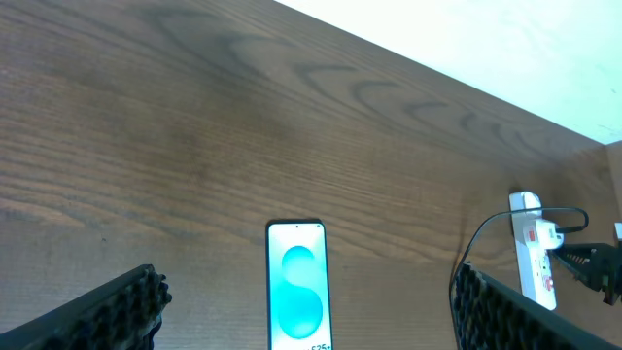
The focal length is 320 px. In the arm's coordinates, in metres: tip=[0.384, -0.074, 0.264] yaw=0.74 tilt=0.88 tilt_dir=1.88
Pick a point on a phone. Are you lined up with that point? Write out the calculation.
Phone: at (296, 262)
Where the gripper would land, going straight down: (193, 280)
Gap right in the picture ≈ 0.112 m
Gap up in the picture ≈ 0.023 m
Picture right, in the arm's axes = (cos(yaw), sin(yaw)) = (cos(0.74), sin(0.74)) = (0.738, 0.674)
Picture up, in the arm's axes = (-sin(yaw), cos(yaw)) = (-0.674, 0.738)
Move = gap right × picture right + gap up × picture up = 0.112 × (0.738, 0.674) + 0.023 × (-0.674, 0.738) = (0.067, 0.092) m
New position = tip + move = (0.384, -0.074) + (0.067, 0.092) = (0.451, 0.018) m
Distance to move = √(0.067² + 0.092²) = 0.114 m
Lined up (within 0.02 m)? 0.114 ≥ 0.02, so no
